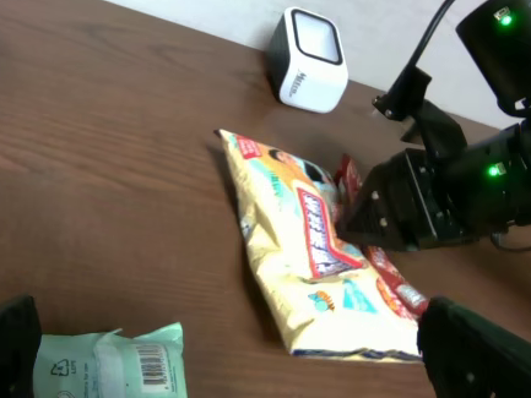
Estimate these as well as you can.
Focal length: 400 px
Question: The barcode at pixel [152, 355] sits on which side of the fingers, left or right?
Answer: Left.

